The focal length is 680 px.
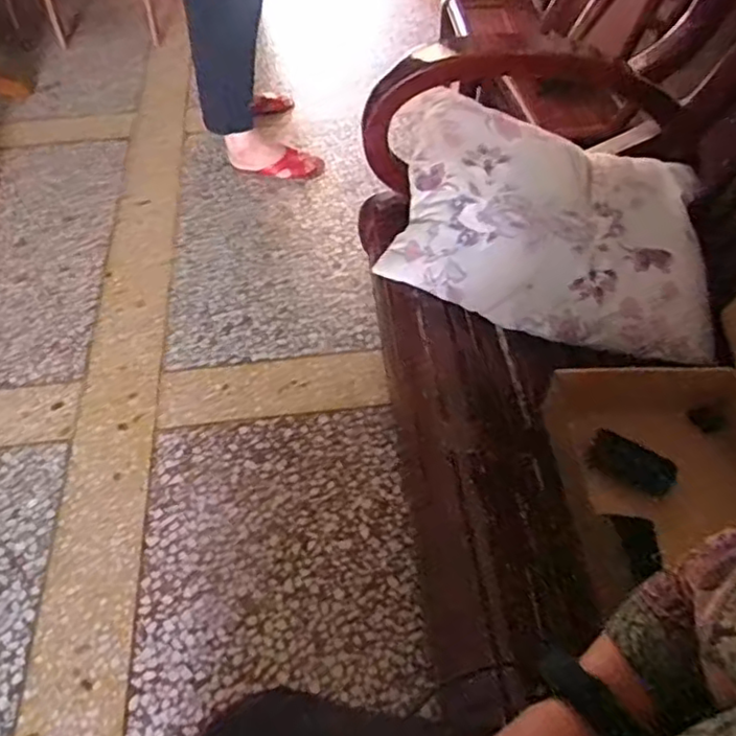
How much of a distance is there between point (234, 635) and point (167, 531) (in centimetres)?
21.8

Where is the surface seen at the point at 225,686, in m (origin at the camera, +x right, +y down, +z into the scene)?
(-0.212, 0.472, 1.002)

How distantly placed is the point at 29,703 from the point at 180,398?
0.570 metres

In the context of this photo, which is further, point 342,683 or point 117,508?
point 117,508

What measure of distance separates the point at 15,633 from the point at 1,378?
52.9cm

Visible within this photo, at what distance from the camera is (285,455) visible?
49.32 inches

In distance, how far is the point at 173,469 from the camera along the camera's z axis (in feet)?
4.041

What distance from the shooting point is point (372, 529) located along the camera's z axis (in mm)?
1175

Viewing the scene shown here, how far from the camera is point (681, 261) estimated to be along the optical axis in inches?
42.80

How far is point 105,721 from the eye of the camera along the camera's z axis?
0.969 metres

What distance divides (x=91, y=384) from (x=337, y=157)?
3.031 feet

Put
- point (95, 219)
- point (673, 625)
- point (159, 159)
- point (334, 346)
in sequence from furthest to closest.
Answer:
point (159, 159)
point (95, 219)
point (334, 346)
point (673, 625)

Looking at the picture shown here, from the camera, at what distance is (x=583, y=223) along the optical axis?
1.090 meters

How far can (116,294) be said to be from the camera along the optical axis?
1.526m

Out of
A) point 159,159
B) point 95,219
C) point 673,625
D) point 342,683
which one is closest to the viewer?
point 673,625

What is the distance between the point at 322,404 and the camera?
1.361 metres

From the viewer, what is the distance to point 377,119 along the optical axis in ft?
3.810

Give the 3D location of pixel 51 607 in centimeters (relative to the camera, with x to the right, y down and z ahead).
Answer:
(-49.8, 37.8, 106.3)

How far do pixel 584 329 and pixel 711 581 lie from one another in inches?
27.57

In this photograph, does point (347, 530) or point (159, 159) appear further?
point (159, 159)

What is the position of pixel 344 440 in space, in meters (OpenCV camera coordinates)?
(-0.044, 0.137, 1.273)

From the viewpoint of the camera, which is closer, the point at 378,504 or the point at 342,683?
the point at 342,683

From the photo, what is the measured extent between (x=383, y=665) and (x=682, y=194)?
0.919 meters
